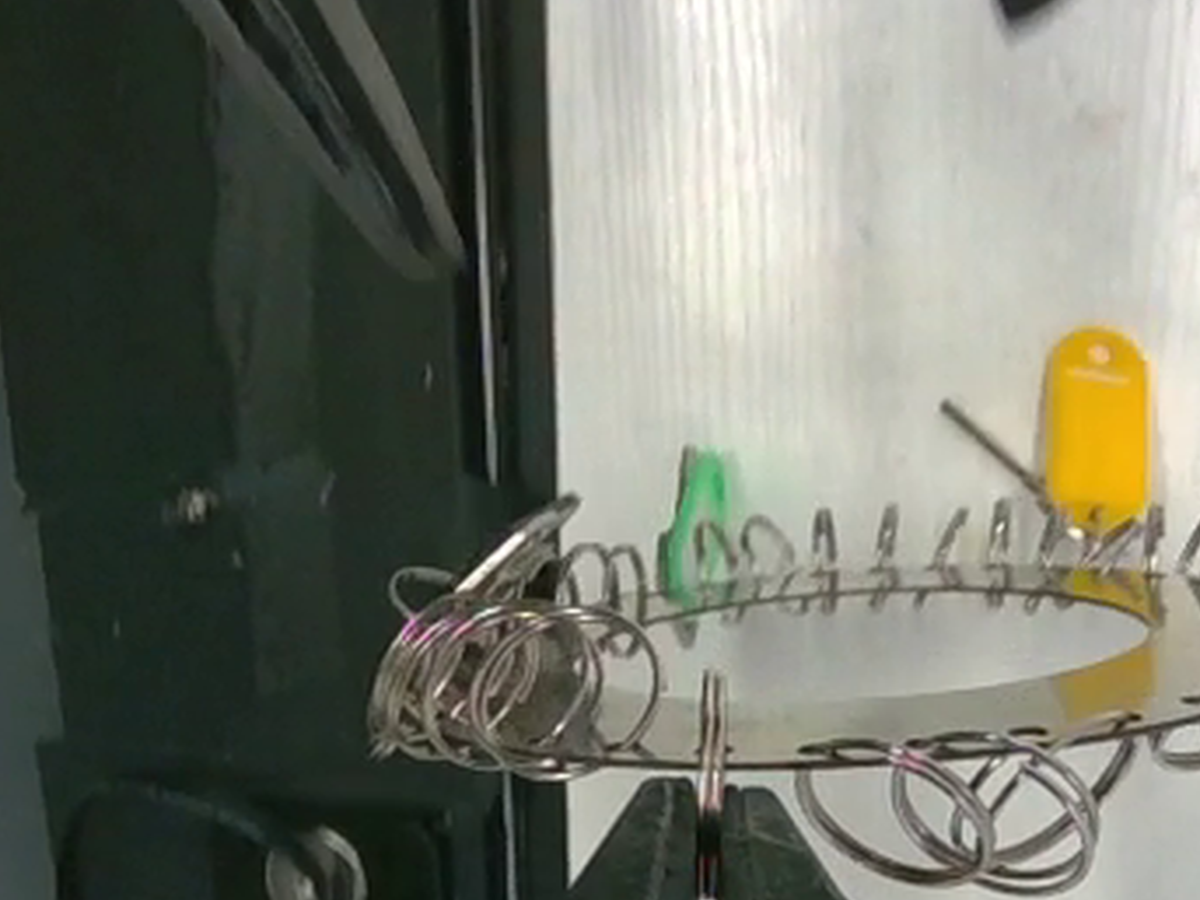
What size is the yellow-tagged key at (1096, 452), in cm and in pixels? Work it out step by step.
Physical size ≈ 4.3 cm
Edge pixels: (1096, 330), (1096, 527)
Apparent size = 527 - 330 = 197 px
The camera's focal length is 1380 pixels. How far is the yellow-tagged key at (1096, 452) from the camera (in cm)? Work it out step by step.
Distance = focal length * physical size / apparent size = 1380 * 4.3 / 197 = 30.1 cm
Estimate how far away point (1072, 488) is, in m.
0.310
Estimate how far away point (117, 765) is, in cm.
39.0
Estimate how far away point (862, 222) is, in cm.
31.0
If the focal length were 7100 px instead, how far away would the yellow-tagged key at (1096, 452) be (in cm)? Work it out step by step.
Distance = focal length * physical size / apparent size = 7100 * 4.3 / 197 = 155.0 cm
